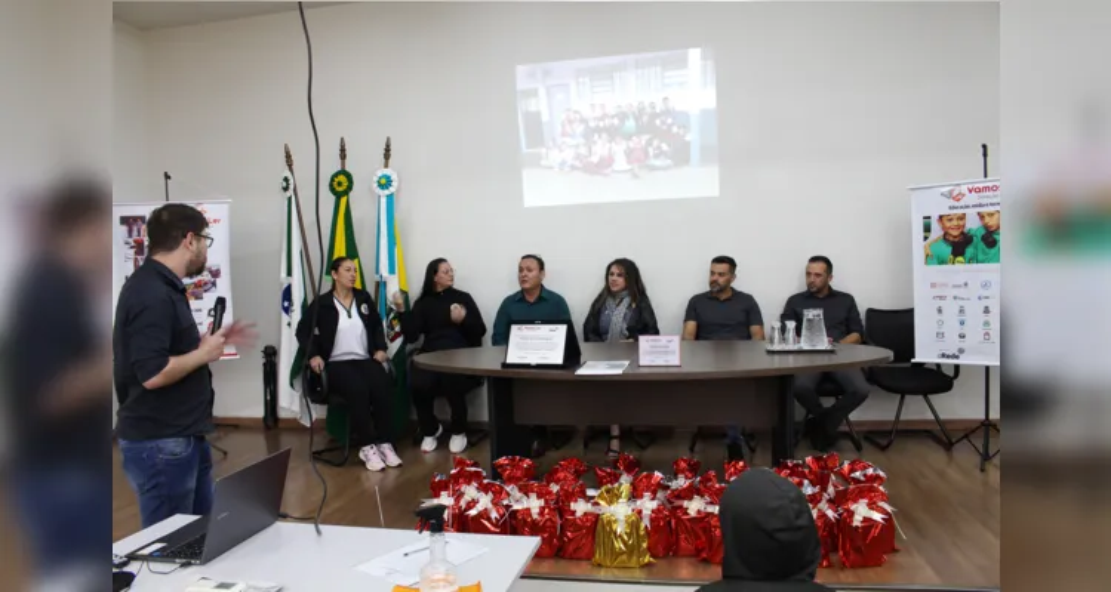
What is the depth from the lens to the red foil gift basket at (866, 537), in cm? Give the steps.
Opposite edges: (866, 499), (866, 567)
Physical size across the view ≈ 23.9 cm
Size in pixels = 567 − 499 = 68 px
Focal length ≈ 680 px
Distance = focal length × physical size ÷ size in pixels = 680 × 23.9 ÷ 68 = 239.0 cm
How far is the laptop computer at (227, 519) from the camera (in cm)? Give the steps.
Opposite edges: (125, 556), (290, 456)
Physical size across the view ≈ 40.4 cm
Size in pixels = √((290 − 125)² + (556 − 456)²) = 193 px
Distance = focal length × physical size ÷ size in pixels = 680 × 40.4 ÷ 193 = 142.3 cm
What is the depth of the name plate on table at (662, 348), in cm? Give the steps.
Opposite edges: (638, 350), (680, 350)
Physical size across the view ≈ 16.6 cm
Size in pixels = 680 − 638 = 42 px
Distance = focal length × physical size ÷ size in pixels = 680 × 16.6 ÷ 42 = 268.8 cm
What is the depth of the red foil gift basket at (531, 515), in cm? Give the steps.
Opposite edges: (534, 481), (536, 556)
Physical size across the view ≈ 28.3 cm
Size in pixels = √((536 − 534)² + (556 − 481)²) = 75 px
Distance = focal length × physical size ÷ size in pixels = 680 × 28.3 ÷ 75 = 256.6 cm
